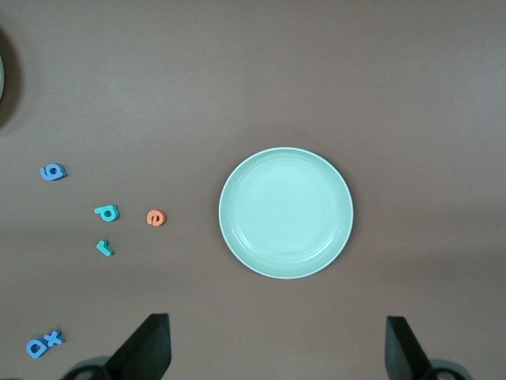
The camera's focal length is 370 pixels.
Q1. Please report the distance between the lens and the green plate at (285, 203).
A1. 560 mm

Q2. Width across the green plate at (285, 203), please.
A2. 198 mm

